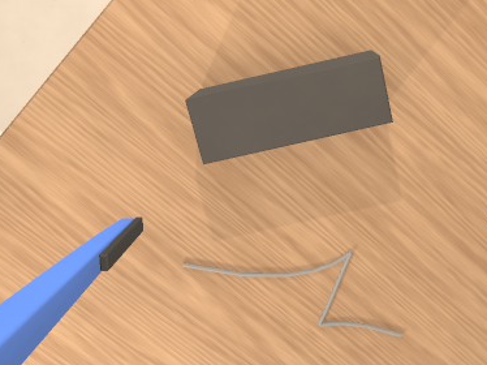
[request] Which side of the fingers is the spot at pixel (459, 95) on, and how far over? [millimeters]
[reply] 123 millimeters to the right
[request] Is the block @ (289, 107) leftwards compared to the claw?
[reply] Yes
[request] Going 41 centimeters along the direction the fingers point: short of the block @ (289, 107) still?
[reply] No
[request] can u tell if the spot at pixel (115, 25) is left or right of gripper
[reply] Left
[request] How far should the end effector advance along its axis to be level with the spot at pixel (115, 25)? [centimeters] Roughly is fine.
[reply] 31 centimeters
